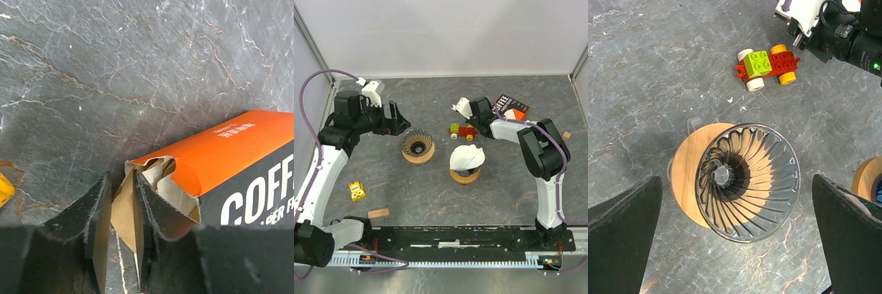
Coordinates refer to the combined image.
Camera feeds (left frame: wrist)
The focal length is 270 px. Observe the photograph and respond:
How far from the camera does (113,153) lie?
15.1 cm

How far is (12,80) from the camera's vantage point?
108 mm

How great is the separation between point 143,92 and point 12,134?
2.97 inches

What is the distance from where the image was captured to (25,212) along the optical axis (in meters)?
0.126

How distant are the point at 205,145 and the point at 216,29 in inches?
3.22

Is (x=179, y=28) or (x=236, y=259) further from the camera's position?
(x=179, y=28)

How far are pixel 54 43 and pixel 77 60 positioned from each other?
1.3cm

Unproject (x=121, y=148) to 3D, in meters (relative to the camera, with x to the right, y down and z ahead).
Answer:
(-0.015, 0.001, 0.154)

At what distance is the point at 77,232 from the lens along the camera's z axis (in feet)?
0.221

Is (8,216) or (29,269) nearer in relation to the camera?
(29,269)

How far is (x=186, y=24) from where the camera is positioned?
0.162m

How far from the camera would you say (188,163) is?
0.439 ft

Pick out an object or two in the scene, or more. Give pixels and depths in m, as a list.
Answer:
- coffee filter box (245, 159): 0.141 m
- brown coffee filter (126, 214): 0.152 m

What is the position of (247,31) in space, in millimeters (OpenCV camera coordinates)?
(73, -85, 201)

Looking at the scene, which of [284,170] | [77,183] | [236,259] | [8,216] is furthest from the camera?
[284,170]

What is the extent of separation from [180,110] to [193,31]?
0.162 ft

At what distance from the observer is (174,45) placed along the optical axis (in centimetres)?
16.0

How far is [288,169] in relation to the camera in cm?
16.6
